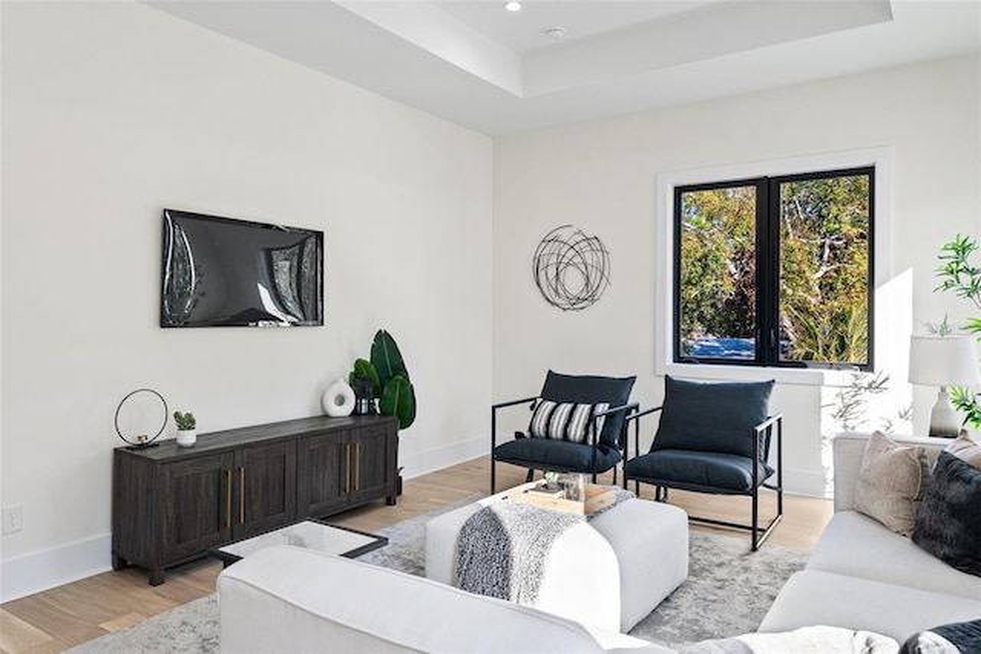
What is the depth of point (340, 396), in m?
4.555
